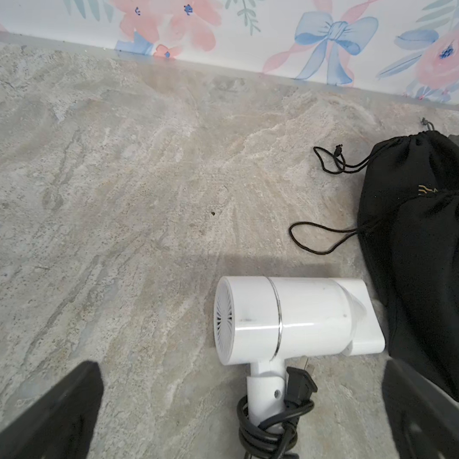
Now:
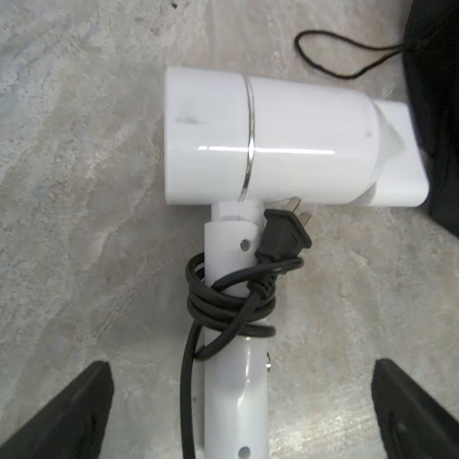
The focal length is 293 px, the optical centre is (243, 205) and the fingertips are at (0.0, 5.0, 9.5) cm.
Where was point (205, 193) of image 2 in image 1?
[251, 358]
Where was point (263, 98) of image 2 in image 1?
[283, 292]
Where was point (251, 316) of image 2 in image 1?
[286, 447]
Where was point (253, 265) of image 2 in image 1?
[284, 410]
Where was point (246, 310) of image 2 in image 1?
[283, 444]
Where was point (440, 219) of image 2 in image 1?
[396, 356]
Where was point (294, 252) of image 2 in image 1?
[308, 397]
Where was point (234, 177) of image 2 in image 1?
[270, 346]
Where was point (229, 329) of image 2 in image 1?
[273, 458]
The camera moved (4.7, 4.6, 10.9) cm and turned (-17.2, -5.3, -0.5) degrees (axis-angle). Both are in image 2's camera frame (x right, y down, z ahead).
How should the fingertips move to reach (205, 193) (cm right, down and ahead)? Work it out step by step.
Match in image 1: (251, 358)
Lens distortion: small
Without the rotation = (251, 358) rotated by (17.2, 5.3, 0.5) degrees = (275, 259)
Parallax in x = 275 − 205 = 70 px
Pixels from centre = 275 − 243 = 32 px
Depth = (focal length × move right − pixels from centre × move ahead) ÷ parallax = (293 × 4.7 − 32 × 10.9) ÷ 70 = (1377.1 − 348.8) ÷ 70 = 1028.3 ÷ 70 = 14.7 cm
Right of the camera = (x − centre x) × depth ÷ focal length = (205 − 243) × 14.7 ÷ 293 = -1.9 cm
Down from the camera = (y − centre y) × depth ÷ focal length = (193 − 205) × 14.7 ÷ 293 = -0.6 cm
From the fingertips = (right, down, depth) − fingertips = (-1.9, -0.6, 14.7) − (0.0, 5.0, 9.5) = (-1.9, -5.6, 5.2) cm
Is that point where the fingertips would close? no
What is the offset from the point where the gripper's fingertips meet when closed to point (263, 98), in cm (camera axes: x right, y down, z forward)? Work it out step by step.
Match in image 1: (283, 292)
Lens distortion: small, but non-square pixels can throw off triangulation
Depth by eye ≈ 13.9 cm
Right of the camera ≈ 1.0 cm
Down from the camera ≈ -4.8 cm
From the fingertips = (right, down, depth) − fingertips = (1.0, -4.8, 13.9) − (0.0, 5.0, 9.5) = (1.0, -9.8, 4.4) cm
Is that point where the fingertips would close? no
